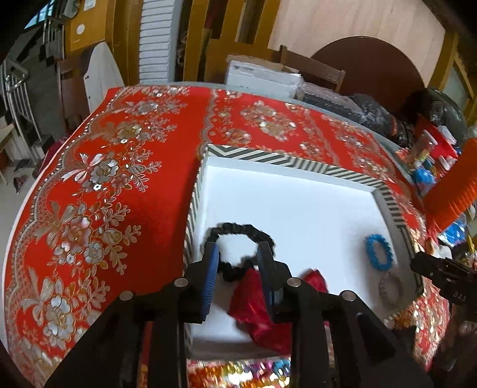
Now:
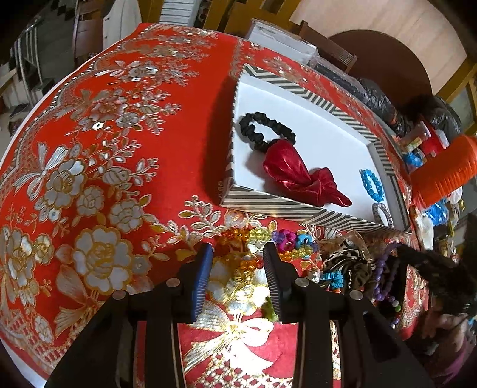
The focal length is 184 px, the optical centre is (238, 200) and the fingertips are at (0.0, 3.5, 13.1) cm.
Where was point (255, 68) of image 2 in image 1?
[222, 147]
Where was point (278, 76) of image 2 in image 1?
[252, 150]
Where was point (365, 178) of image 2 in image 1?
[370, 251]
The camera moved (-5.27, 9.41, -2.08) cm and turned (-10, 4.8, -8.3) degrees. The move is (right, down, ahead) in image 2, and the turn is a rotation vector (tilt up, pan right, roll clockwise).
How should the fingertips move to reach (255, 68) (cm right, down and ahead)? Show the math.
In image 1: (222, 147)
Lens distortion: too large to triangulate
Estimated depth ≈ 22.8 cm
Right of the camera ≈ 2.5 cm
Down from the camera ≈ -20.3 cm
Offset = (right, down, depth) - fingertips = (2.5, -20.3, 22.8) - (0.0, 3.5, 13.1) = (2.5, -23.8, 9.7) cm
Between the fingers? no
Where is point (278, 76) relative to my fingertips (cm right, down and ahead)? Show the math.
In image 1: (252, 150)
Lens distortion: too large to triangulate
Estimated depth ≈ 23.7 cm
Right of the camera ≈ 6.3 cm
Down from the camera ≈ -19.5 cm
Offset = (right, down, depth) - fingertips = (6.3, -19.5, 23.7) - (0.0, 3.5, 13.1) = (6.3, -23.0, 10.6) cm
Between the fingers? no
